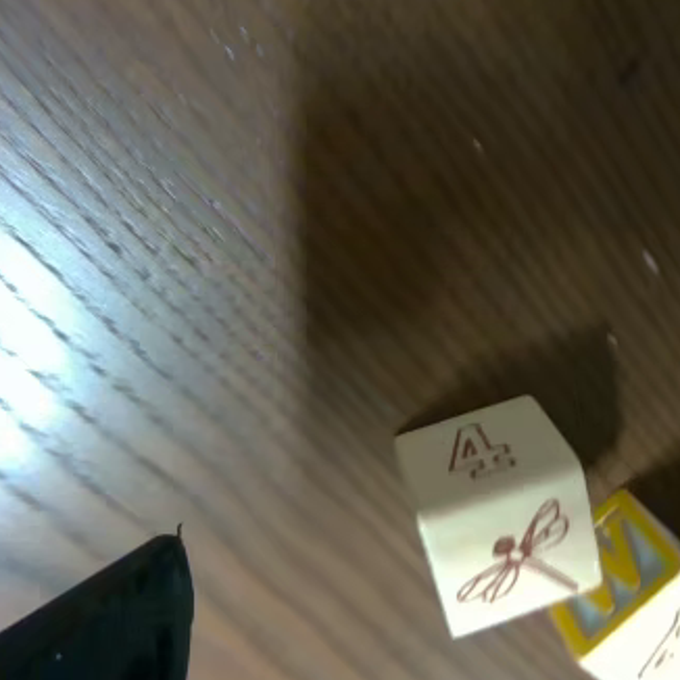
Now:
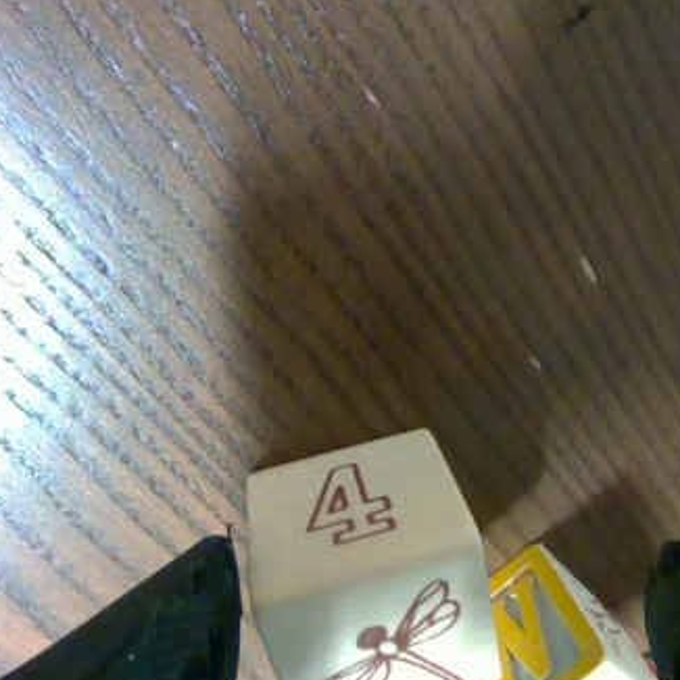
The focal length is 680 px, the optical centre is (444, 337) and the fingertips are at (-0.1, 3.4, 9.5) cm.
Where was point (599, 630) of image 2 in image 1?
[678, 552]
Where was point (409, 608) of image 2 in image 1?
[531, 522]
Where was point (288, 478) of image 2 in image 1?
[426, 436]
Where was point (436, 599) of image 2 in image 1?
[551, 515]
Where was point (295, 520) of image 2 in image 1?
[438, 463]
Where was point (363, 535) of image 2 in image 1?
[492, 471]
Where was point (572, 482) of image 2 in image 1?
[647, 438]
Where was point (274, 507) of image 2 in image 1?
[419, 456]
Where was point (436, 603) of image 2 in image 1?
[551, 519]
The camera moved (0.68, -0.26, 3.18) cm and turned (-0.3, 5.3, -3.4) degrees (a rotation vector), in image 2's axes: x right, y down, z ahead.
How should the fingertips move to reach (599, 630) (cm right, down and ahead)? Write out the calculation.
In image 1: (678, 552)
Lens distortion: small
Corrected for the turn = (678, 552) rotated by (0.3, -5.3, 3.4) degrees = (597, 554)
Shift in y = 554 - 630 = -76 px
Pixels from centre = 554 - 337 = 217 px
Depth = (focal length · move down - pixels from centre · move ahead) / shift = (680 · (-0.26) - 217 · 3.18) / (-76) = (-176.8 - 690.06) / (-76) = -866.86 / (-76) = 11.4 cm
Right of the camera = (x - centre x) · depth / focal length = (599 - 444) · 11.4 / 680 = 2.6 cm
Down from the camera = (y - centre y) · depth / focal length = (630 - 337) · 11.4 / 680 = 4.9 cm
Offset = (right, down, depth) - fingertips = (2.6, 4.9, 11.4) - (-0.1, 3.4, 9.5) = (2.7, 1.5, 1.9) cm
Would closing now pinch that exact spot? no
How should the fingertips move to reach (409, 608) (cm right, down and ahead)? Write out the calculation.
In image 1: (531, 522)
Lens distortion: small
Corrected for the turn = (531, 522) rotated by (0.3, -5.3, 3.4) degrees = (457, 520)
Shift in y = 520 - 608 = -88 px
Pixels from centre = 520 - 337 = 183 px
Depth = (focal length · move down - pixels from centre · move ahead) / shift = (680 · (-0.26) - 183 · 3.18) / (-88) = (-176.8 - 581.94) / (-88) = -758.74 / (-88) = 8.6 cm
Right of the camera = (x - centre x) · depth / focal length = (409 - 444) · 8.6 / 680 = -0.4 cm
Down from the camera = (y - centre y) · depth / focal length = (608 - 337) · 8.6 / 680 = 3.4 cm
Offset = (right, down, depth) - fingertips = (-0.4, 3.4, 8.6) - (-0.1, 3.4, 9.5) = (-0.3, 0.0, -0.9) cm
Would closing now pinch that exact spot? yes
